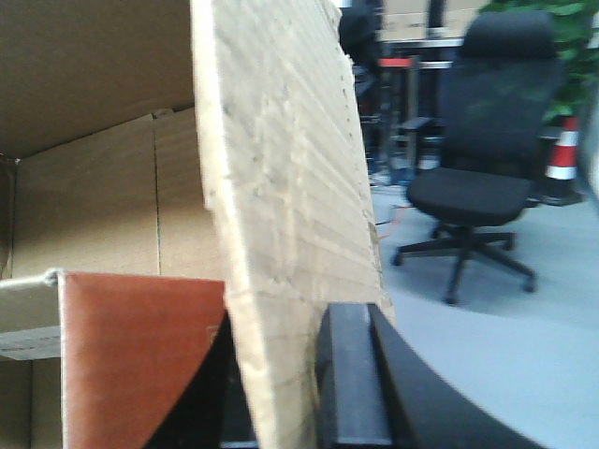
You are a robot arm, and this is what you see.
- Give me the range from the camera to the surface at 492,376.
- 1.585 m
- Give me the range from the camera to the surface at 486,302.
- 1.872 m
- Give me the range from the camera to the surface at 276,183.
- 0.104 m
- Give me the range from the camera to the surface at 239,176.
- 0.085 m
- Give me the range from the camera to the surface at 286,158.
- 0.115 m
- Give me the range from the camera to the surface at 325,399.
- 0.079 m
